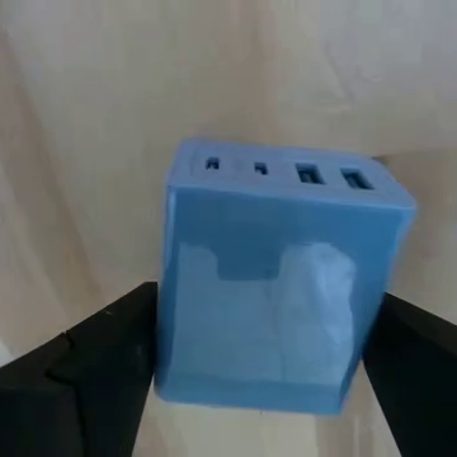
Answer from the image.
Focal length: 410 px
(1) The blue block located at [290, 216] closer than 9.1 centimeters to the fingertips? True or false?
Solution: true
